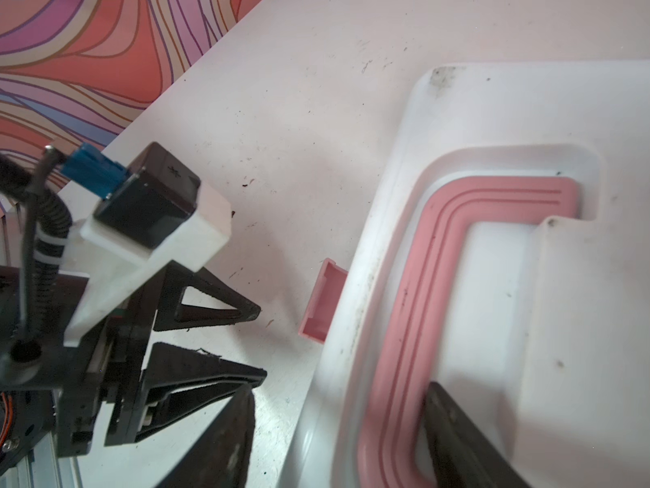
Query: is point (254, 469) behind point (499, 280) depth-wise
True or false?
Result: true
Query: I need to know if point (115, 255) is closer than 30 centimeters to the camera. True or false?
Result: true
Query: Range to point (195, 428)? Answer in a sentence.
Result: It's roughly 23.9 centimeters from the lens.
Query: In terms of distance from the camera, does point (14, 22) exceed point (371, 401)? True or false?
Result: true
